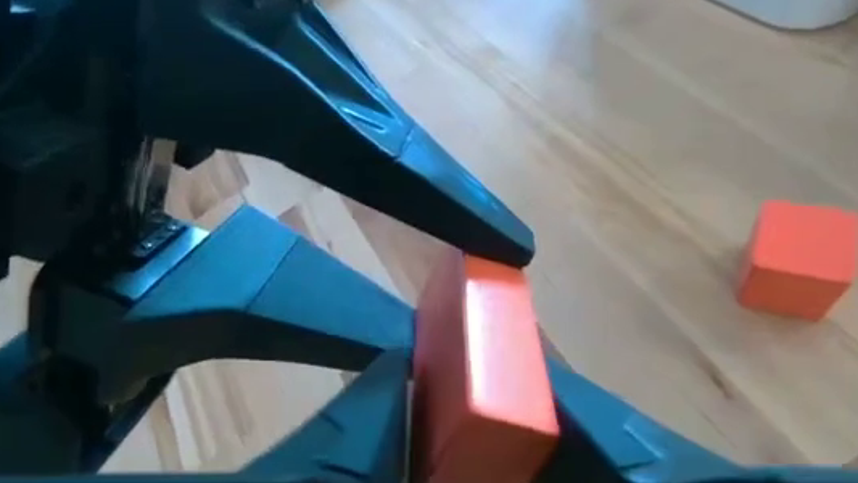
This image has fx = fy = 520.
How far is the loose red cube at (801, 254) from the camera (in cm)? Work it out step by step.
Physical size ≈ 4.1 cm
Edges: (791, 316), (810, 206)
Size in pixels = √((810 − 791)² + (316 − 206)²) = 112 px
Depth = focal length × physical size / size in pixels = 520 × 4.1 / 112 = 19.0 cm
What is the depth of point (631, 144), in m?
0.26
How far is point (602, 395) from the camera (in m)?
0.08
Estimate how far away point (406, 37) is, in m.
0.36
